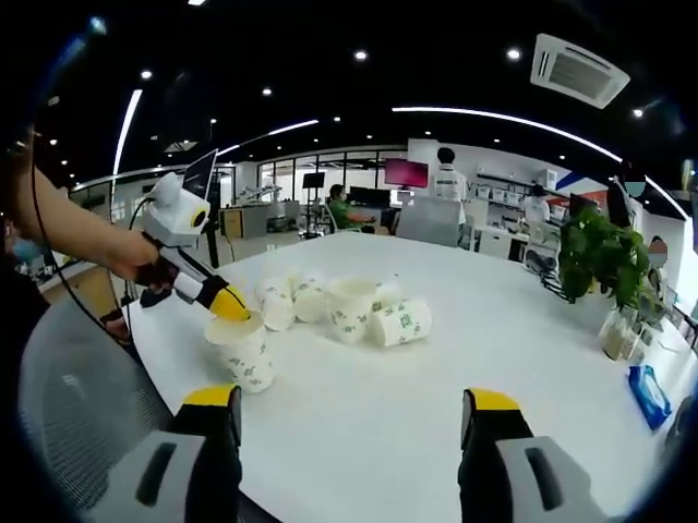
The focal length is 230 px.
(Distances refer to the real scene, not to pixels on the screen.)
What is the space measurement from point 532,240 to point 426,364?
280.8 centimetres

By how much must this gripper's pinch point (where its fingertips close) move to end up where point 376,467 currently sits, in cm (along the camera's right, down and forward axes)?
(1.3, 11.5, 2.9)

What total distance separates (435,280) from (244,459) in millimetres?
605

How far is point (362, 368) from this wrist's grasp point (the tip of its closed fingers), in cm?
17.6

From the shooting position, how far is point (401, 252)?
36.42 inches

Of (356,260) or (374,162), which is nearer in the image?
(356,260)

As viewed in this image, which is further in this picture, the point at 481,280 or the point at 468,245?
the point at 468,245

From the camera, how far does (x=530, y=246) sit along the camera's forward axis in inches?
83.26

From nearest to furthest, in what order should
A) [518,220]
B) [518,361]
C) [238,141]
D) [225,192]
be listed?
[518,361] → [518,220] → [238,141] → [225,192]

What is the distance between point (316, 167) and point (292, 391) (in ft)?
18.972

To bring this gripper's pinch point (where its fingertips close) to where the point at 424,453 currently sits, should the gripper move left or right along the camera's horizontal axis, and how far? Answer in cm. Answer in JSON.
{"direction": "right", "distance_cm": 6.1}

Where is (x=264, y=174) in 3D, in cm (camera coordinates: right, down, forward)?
(-218.0, -267.8, 509.5)

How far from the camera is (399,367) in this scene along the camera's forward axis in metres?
0.294

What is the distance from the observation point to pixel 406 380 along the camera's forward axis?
27.0 centimetres

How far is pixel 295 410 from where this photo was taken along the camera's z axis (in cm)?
21.9

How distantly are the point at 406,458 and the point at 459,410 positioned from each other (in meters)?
0.093

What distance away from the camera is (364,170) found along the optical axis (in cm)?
509.2

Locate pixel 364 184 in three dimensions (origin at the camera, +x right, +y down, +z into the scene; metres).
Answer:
(0.342, -2.294, 5.161)

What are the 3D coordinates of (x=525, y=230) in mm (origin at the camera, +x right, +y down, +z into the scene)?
(2812, -806, 2854)

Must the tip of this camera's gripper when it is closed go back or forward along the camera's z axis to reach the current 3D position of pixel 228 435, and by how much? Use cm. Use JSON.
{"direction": "back", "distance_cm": 6.6}

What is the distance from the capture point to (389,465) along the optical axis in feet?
0.519

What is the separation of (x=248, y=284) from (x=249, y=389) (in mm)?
359

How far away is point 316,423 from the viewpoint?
20.5cm

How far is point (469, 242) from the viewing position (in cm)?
239.8

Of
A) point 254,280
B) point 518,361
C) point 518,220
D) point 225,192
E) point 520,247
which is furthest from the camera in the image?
point 225,192

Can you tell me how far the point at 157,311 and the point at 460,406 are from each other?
597mm

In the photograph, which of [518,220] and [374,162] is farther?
[374,162]
